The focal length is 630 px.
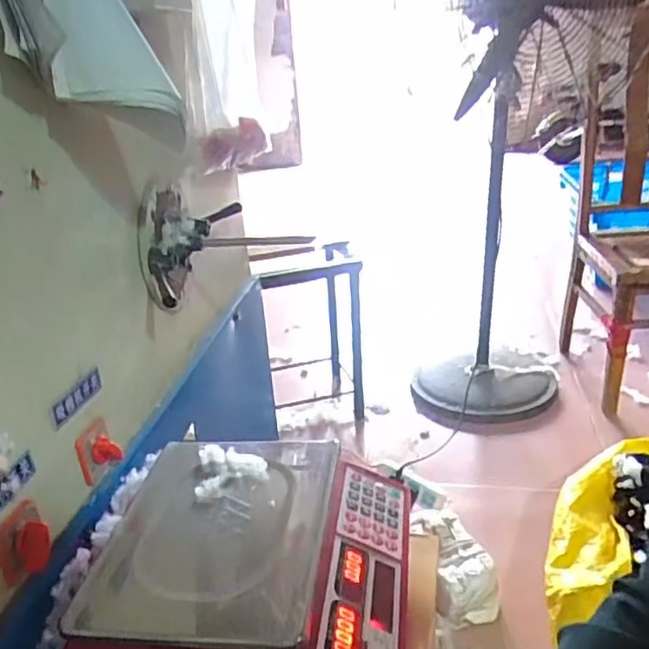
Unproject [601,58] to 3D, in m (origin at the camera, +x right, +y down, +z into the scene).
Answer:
(0.669, -0.642, 1.577)

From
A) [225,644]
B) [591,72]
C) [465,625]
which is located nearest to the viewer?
[225,644]

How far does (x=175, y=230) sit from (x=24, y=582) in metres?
0.49

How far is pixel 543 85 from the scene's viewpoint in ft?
5.23

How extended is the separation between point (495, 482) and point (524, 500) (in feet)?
0.26

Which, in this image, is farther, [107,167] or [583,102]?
[583,102]

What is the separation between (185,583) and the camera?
58.8cm

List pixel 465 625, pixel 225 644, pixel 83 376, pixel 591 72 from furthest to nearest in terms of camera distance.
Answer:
pixel 591 72 > pixel 465 625 > pixel 83 376 > pixel 225 644

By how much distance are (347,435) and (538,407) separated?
0.54 meters

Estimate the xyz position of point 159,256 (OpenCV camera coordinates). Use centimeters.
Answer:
(-22.0, -9.0, 83.7)

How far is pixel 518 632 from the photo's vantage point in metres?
1.16

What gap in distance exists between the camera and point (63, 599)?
59.5 centimetres

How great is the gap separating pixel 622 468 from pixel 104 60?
1272mm

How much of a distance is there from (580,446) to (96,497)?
1333 millimetres

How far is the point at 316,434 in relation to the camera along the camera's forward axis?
1.79 metres

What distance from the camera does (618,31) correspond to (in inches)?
60.51

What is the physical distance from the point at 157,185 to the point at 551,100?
1205mm

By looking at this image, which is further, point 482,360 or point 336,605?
point 482,360

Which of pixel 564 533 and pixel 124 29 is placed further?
pixel 564 533

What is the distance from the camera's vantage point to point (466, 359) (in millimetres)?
1947

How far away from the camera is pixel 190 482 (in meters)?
0.72

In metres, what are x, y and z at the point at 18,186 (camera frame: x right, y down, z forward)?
(-0.284, -0.128, 0.581)

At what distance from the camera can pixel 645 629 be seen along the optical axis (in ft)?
0.97
